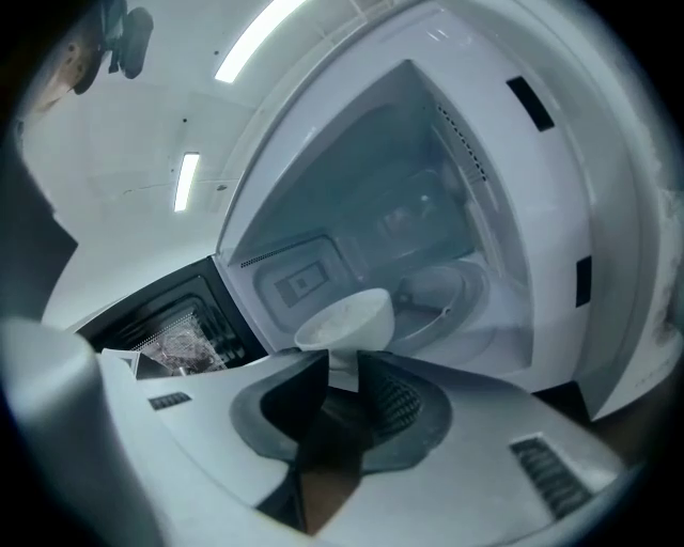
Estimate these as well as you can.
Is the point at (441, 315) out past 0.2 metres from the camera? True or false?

false

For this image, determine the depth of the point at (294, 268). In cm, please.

The point at (294, 268) sits about 32.5 centimetres away.

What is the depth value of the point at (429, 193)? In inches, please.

The camera is 10.7 inches from the point at (429, 193).

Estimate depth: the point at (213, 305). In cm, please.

About 19.3 centimetres from the camera.

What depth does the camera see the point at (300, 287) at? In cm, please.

32.9 centimetres from the camera.

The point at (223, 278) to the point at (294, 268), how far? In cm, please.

14.1 centimetres or so.

